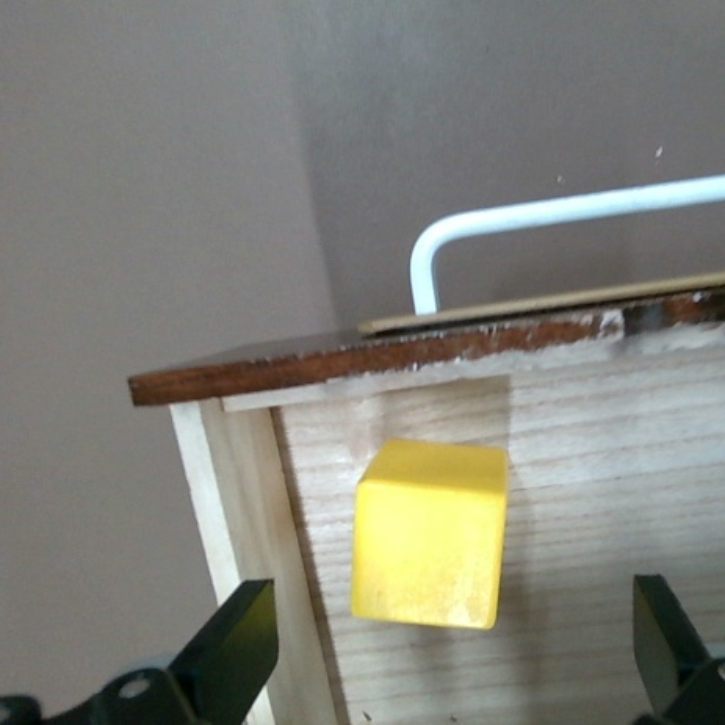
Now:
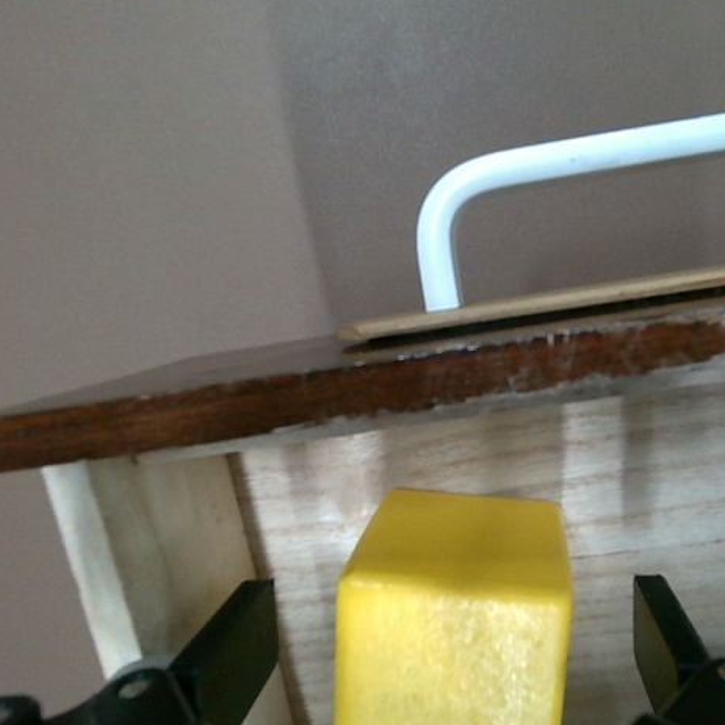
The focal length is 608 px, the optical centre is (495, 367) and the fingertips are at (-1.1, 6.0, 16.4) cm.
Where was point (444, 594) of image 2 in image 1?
[425, 493]
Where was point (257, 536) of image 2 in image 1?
[291, 473]
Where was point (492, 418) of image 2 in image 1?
[459, 389]
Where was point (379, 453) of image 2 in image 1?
[380, 413]
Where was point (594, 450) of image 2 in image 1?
[530, 412]
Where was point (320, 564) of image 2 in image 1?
[336, 494]
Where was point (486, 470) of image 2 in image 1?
[455, 426]
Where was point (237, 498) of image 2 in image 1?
[277, 445]
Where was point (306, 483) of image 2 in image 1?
[327, 434]
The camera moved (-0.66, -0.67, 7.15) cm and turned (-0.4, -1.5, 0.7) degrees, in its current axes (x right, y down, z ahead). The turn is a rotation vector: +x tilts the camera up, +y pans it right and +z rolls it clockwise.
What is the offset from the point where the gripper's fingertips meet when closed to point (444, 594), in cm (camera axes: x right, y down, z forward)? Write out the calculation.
Same point in image 1: (425, 493)
Lens distortion: small
Without the rotation = (425, 493) rotated by (0.4, 1.5, -0.7) degrees = (443, 489)
Disparity in y = 489 - 594 = -105 px
Pixels from centre = 489 - 367 = 122 px
Depth = (focal length * move down - pixels from centre * move ahead) / disparity = (608 * (-0.67) - 122 * 7.15) / (-105) = (-407.36 - 872.3) / (-105) = -1279.66 / (-105) = 12.2 cm
Right of the camera = (x - centre x) * depth / focal length = (444 - 495) * 12.2 / 608 = -1.0 cm
Down from the camera = (y - centre y) * depth / focal length = (594 - 367) * 12.2 / 608 = 4.6 cm
From the fingertips = (right, down, depth) - fingertips = (-1.0, 4.6, 12.2) - (-1.1, 6.0, 16.4) = (0.1, -1.4, -4.2) cm
Between the fingers? no
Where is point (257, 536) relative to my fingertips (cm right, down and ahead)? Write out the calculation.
Same point in image 1: (291, 473)
Lens distortion: small
Without the rotation = (291, 473) rotated by (0.4, 1.5, -0.7) degrees = (310, 470)
Disparity in y = 470 - 536 = -66 px
Pixels from centre = 470 - 367 = 103 px
Depth = (focal length * move down - pixels from centre * move ahead) / disparity = (608 * (-0.67) - 103 * 7.15) / (-66) = (-407.36 - 736.45) / (-66) = -1143.81 / (-66) = 17.3 cm
Right of the camera = (x - centre x) * depth / focal length = (257 - 495) * 17.3 / 608 = -6.8 cm
Down from the camera = (y - centre y) * depth / focal length = (536 - 367) * 17.3 / 608 = 4.8 cm
From the fingertips = (right, down, depth) - fingertips = (-6.8, 4.8, 17.3) - (-1.1, 6.0, 16.4) = (-5.7, -1.2, 0.9) cm
Between the fingers? no
